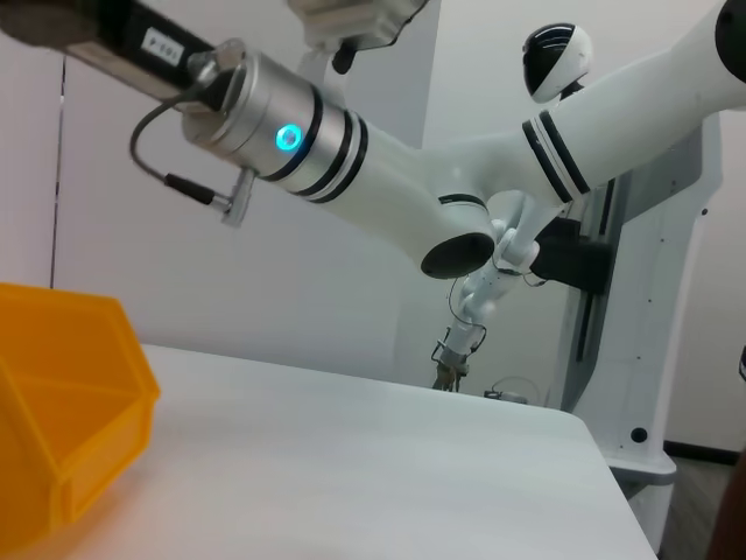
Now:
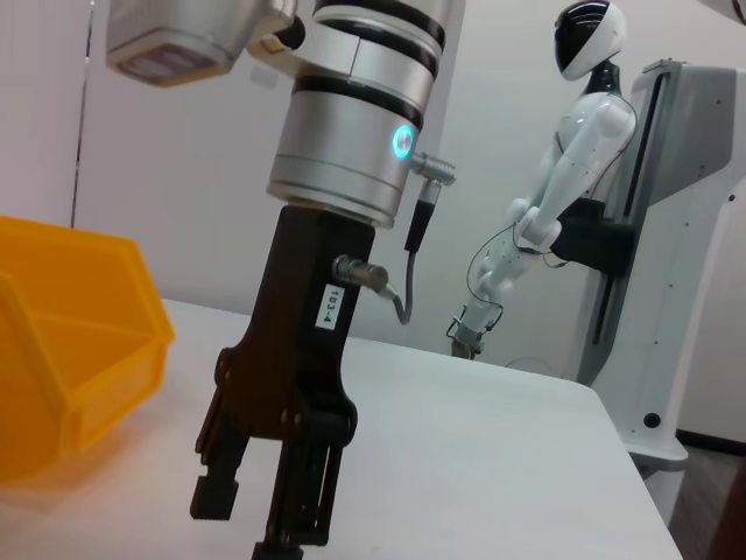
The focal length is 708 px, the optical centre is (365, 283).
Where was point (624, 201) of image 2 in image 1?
[599, 219]
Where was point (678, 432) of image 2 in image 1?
[666, 444]
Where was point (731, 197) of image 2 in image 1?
[704, 211]
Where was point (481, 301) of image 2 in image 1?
[465, 323]
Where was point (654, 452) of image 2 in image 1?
[642, 466]
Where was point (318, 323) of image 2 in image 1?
moved
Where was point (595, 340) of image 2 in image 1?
[578, 357]
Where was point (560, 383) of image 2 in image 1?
[541, 411]
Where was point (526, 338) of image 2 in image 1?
[510, 358]
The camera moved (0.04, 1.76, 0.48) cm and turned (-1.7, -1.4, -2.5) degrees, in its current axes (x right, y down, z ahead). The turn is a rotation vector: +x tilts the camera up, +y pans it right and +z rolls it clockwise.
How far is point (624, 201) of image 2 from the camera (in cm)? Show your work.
In image 1: (599, 219)
Lens distortion: small
With the camera's turn undone = (599, 219) rotated by (1.7, 1.4, 2.5) degrees = (622, 208)
Parallax in y = 208 - 201 = 7 px, too small to triangulate
Estimated depth ≈ 195.0 cm
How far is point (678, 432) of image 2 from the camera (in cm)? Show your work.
In image 1: (666, 444)
Lens distortion: small
With the camera's turn undone = (666, 444) rotated by (1.7, 1.4, 2.5) degrees = (678, 437)
Parallax in y = 437 - 432 = 5 px, too small to triangulate
Estimated depth ≈ 290.9 cm
